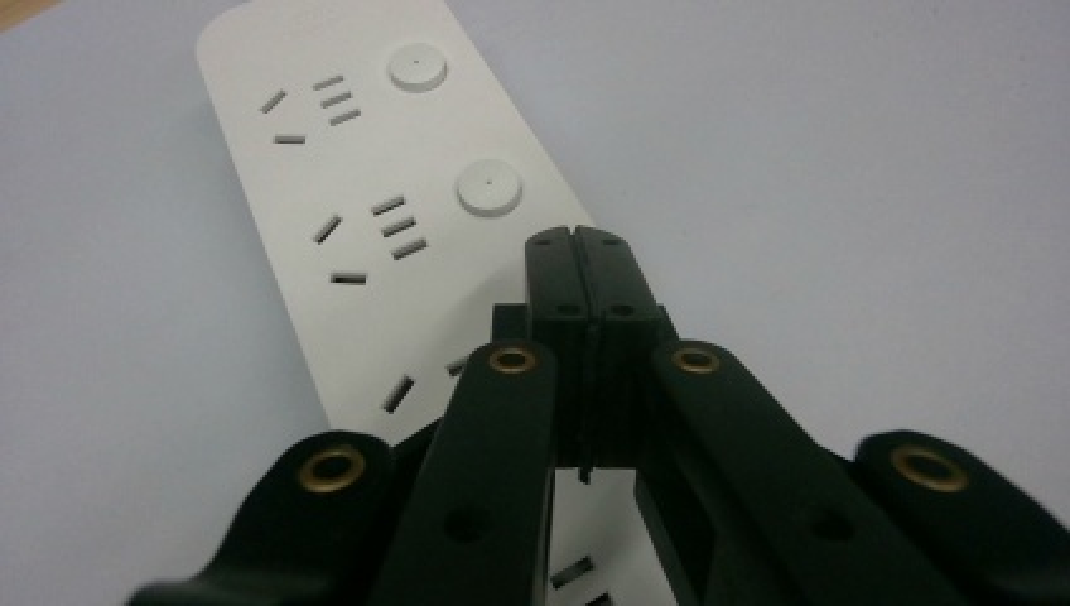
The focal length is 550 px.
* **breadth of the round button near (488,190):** 1.4 cm
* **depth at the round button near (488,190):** 12.5 cm
